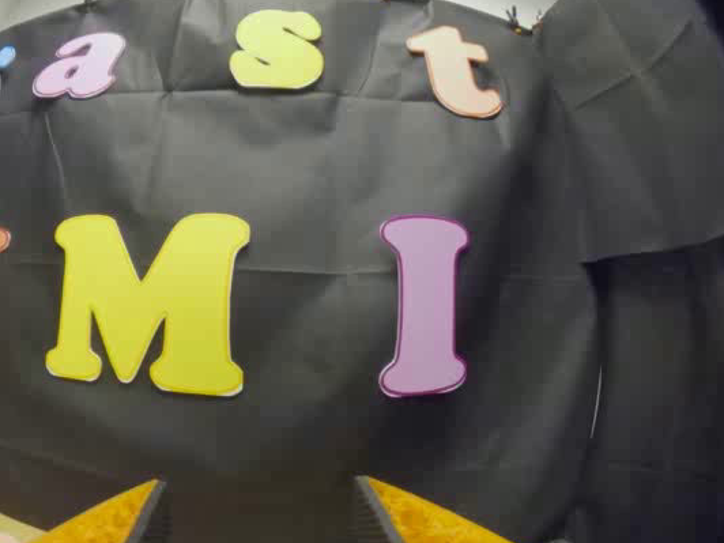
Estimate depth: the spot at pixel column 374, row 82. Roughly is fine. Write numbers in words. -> Eighty-five centimetres
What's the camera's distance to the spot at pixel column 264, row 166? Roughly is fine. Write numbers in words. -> Seventy-six centimetres
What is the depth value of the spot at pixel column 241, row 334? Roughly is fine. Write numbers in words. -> Seventy centimetres
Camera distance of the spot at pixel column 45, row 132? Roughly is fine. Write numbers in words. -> Seventy-four centimetres
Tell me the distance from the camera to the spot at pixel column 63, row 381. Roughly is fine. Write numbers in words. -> Sixty-four centimetres
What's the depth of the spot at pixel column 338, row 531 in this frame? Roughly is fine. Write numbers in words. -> Sixty-nine centimetres
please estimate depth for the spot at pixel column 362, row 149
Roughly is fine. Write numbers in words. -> Eighty centimetres
